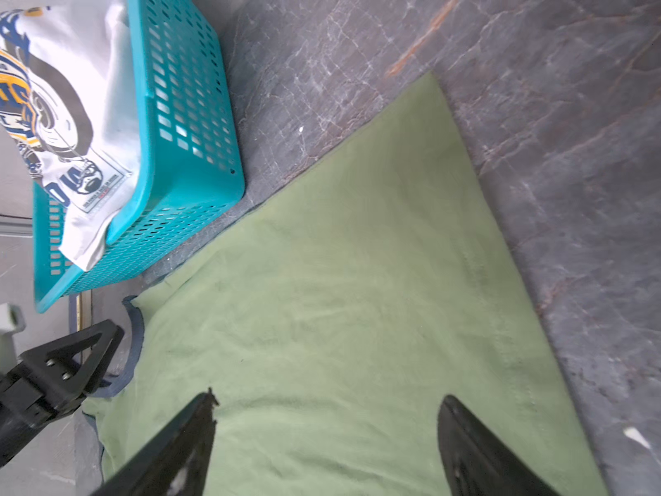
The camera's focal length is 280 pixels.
| the spot at 234,212 depth beyond the spot at 644,427 | 16.8 cm |
| extra camera distance the spot at 533,295 compared to the spot at 471,457 | 6.7 cm |
| estimated 3D distance, the spot at 471,457 to the spot at 93,388 | 40.0 cm |
| depth at the spot at 93,388 | 31.3 cm |
| sensor-to-spot at 468,330 distance | 15.6 cm |
| the spot at 123,461 depth value | 41.8 cm |
| the spot at 468,330–the spot at 644,427 distance | 7.2 cm |
| d(the spot at 123,461, the spot at 533,295) | 57.1 cm |
